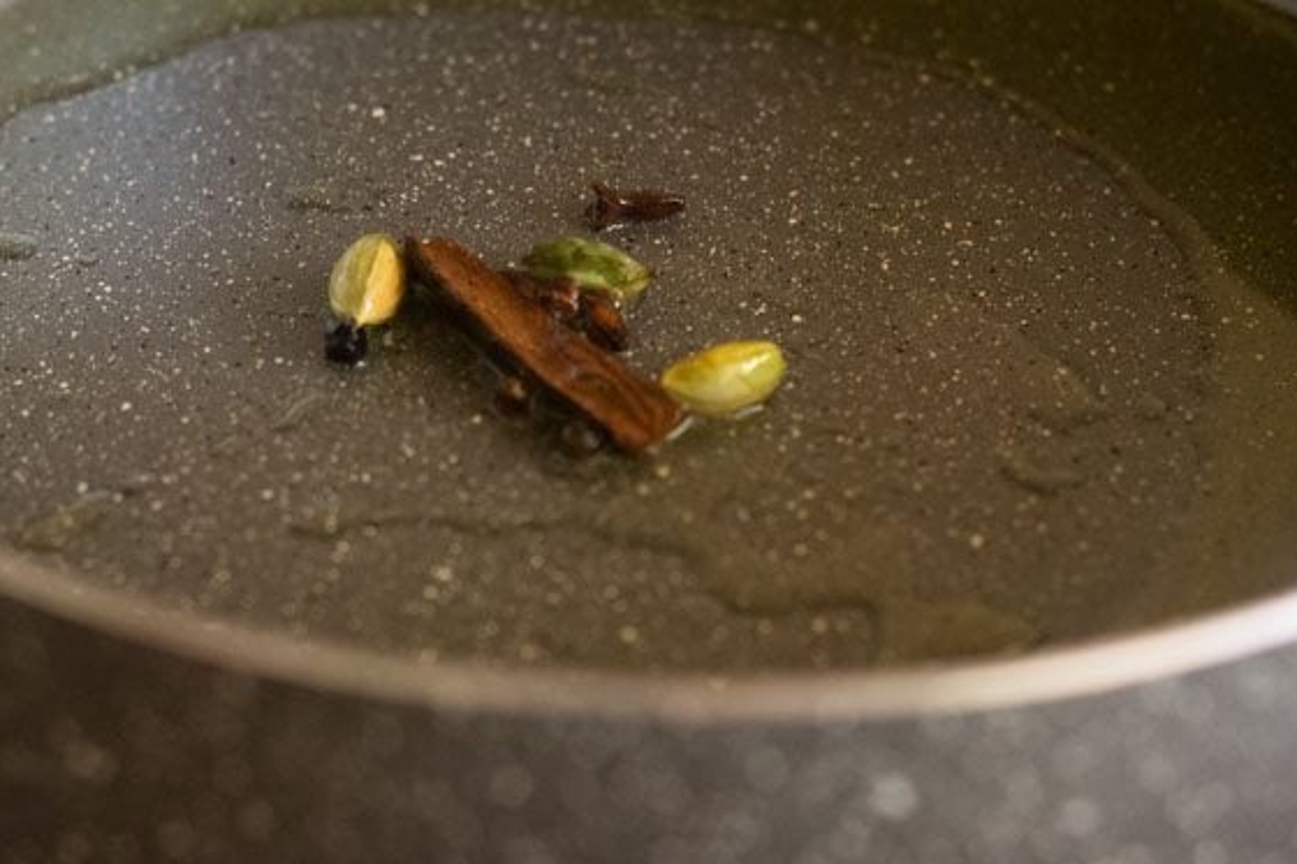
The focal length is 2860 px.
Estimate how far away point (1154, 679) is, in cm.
23.8
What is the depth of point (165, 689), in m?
0.238
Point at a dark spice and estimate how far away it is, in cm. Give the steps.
Pixel: (547, 346)
Endpoints: (406, 239), (665, 436)
Size in the image = sqrt((665 - 406)^2 + (436 - 239)^2) = 325 px
Physical size ≈ 3.5 cm
Depth = focal length * physical size / size in the image = 2860 * 3.5 / 325 = 30.8 cm
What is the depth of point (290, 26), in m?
0.373
